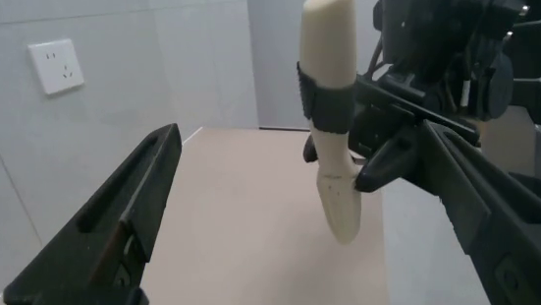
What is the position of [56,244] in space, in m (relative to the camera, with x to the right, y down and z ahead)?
(-0.051, 0.022, 0.077)

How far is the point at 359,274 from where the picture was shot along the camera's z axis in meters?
0.543

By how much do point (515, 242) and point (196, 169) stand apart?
85.2cm

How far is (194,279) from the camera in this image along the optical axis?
54.3 cm

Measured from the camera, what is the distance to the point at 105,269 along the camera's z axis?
2.97 inches

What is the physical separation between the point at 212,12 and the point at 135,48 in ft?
1.580

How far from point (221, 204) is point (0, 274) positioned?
0.400m

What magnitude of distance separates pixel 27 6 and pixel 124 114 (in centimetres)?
29.6

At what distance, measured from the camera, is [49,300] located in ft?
0.213

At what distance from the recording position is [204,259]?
0.587m

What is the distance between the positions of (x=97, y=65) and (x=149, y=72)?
184mm

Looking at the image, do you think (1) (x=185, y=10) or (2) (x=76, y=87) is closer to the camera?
(2) (x=76, y=87)

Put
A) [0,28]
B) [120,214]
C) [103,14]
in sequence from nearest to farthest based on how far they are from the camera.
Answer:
[120,214] → [0,28] → [103,14]

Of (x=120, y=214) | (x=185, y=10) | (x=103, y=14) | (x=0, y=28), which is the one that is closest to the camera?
(x=120, y=214)

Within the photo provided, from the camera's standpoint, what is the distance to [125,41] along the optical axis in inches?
30.23

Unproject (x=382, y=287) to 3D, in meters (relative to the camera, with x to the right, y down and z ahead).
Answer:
(0.181, 0.218, 0.518)

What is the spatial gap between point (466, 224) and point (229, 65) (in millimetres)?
1384

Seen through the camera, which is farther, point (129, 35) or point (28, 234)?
point (129, 35)

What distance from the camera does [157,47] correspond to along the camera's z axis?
89.1cm

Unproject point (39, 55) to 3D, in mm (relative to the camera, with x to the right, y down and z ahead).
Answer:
(-402, -169, 560)

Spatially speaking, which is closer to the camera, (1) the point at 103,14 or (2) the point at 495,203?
(2) the point at 495,203

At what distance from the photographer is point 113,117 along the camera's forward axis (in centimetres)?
75.2

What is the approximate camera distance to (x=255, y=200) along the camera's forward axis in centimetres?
75.6
